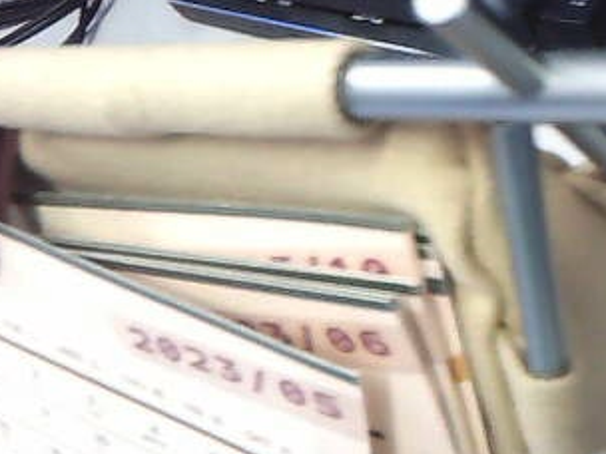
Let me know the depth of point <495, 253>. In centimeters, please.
About 11.4 centimeters.
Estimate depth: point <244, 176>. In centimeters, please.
13.2 centimeters, roughly.
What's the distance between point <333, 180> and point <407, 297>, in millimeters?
I'd say 18 millimeters.
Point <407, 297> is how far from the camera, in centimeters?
About 12.0 centimeters.
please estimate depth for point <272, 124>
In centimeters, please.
11.4 centimeters, roughly.
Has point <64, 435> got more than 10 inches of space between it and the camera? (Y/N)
N.
